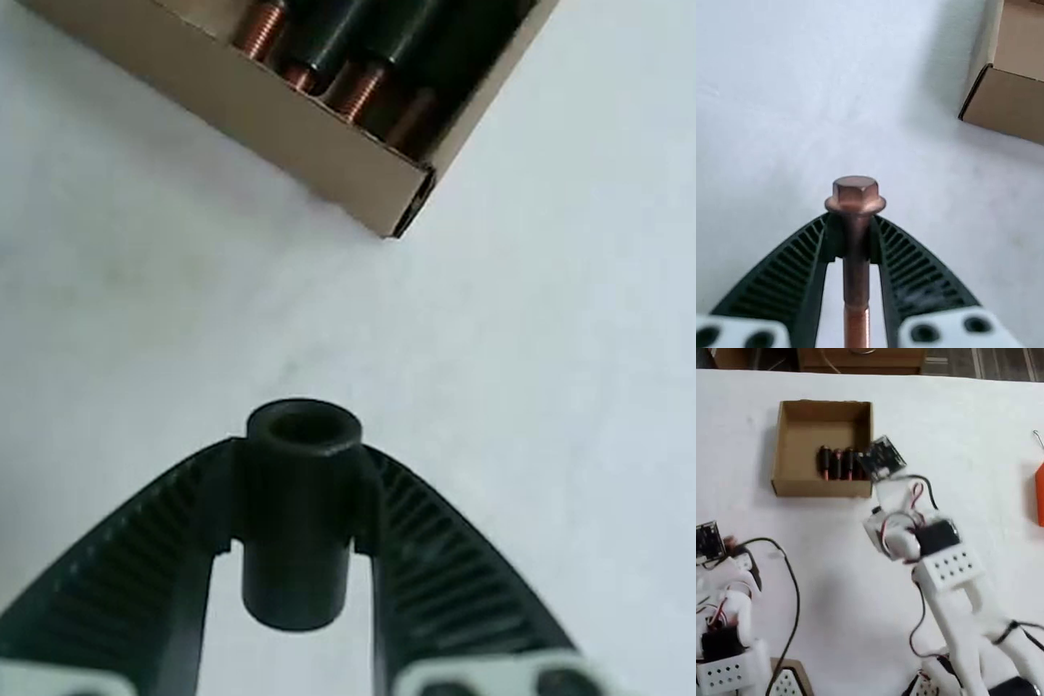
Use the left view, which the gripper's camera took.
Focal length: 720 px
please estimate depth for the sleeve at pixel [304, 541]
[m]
0.128 metres
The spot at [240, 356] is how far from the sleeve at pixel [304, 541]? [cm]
10.3 centimetres
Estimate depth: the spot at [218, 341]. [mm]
222 millimetres
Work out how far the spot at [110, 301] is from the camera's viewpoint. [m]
0.220 metres
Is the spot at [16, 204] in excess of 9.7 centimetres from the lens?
yes
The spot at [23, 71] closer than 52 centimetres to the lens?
yes
